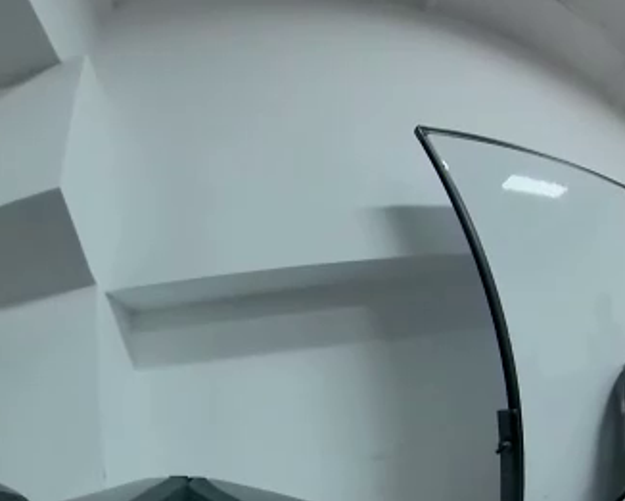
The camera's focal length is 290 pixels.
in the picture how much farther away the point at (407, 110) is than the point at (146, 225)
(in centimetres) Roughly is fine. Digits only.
40
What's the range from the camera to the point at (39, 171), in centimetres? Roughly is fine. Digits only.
38
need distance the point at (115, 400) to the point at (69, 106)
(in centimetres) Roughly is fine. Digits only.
64
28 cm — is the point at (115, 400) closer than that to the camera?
No.
